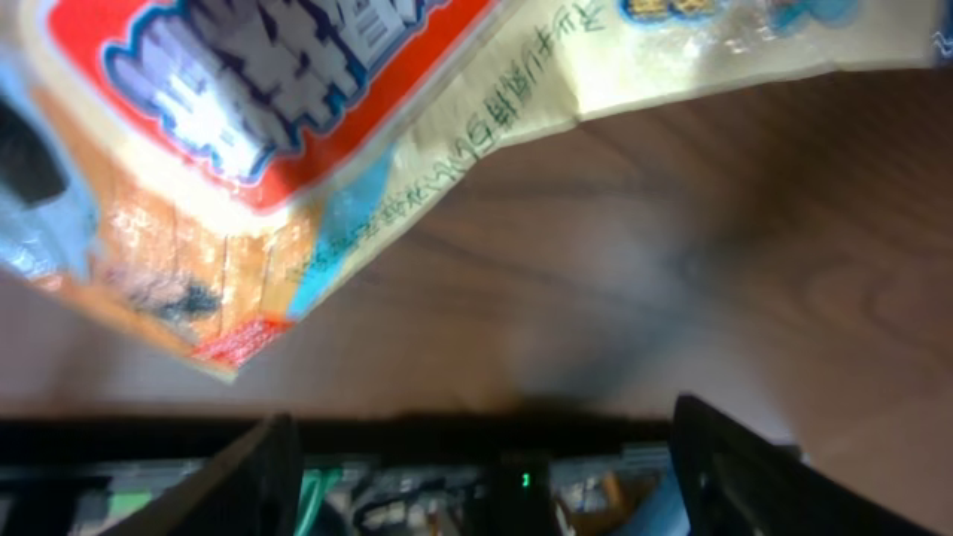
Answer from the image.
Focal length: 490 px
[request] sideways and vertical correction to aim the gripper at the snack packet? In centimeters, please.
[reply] About 4.0 cm to the left and 5.7 cm up.
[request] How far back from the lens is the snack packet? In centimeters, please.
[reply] Looks like 8.3 cm.
